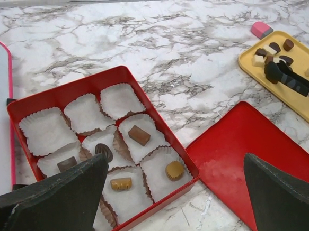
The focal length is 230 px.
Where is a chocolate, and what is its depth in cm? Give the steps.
Position in the image: (139, 136)
Endpoints: (130, 129), (148, 141)
Span in the image = √((148 − 130)² + (141 − 129)²) = 22 px
Physical span ≈ 3.8 cm
Depth = focal length × physical span ÷ span in the image = 230 × 3.8 ÷ 22 = 39.7 cm
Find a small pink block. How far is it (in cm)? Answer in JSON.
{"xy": [262, 29], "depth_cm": 62.3}
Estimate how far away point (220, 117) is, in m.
0.474
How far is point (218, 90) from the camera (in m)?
0.511
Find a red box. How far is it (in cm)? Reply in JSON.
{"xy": [91, 84], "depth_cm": 41.0}
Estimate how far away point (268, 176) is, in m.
0.105
